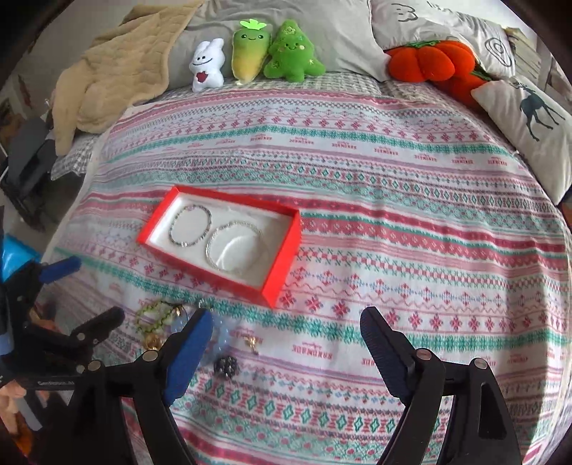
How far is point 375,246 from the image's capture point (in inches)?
9.34

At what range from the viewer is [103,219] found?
307mm

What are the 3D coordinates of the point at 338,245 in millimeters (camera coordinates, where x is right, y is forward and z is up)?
(59, 249, 7)

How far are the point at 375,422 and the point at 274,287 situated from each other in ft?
0.576

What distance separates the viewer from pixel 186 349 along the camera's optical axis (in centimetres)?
7.9

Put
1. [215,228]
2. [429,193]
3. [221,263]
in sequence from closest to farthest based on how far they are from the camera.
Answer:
1. [221,263]
2. [215,228]
3. [429,193]

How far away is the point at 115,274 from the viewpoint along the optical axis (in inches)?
9.91

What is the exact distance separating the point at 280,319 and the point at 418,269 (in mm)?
166

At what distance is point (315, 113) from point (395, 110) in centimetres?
16.1

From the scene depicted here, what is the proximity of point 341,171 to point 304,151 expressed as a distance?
2.82 inches

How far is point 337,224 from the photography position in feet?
0.854

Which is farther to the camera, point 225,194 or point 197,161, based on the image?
point 197,161

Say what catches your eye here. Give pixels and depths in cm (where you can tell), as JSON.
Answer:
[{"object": "quilted tan blanket", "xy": [121, 68]}, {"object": "tiny gold earring", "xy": [252, 343], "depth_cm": 20.8}]

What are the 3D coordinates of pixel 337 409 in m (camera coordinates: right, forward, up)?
(0.049, 0.169, -0.152)

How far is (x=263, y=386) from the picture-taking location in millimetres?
187

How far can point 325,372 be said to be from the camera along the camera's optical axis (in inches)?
7.52

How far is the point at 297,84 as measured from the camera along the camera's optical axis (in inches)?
17.64

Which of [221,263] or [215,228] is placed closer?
[221,263]
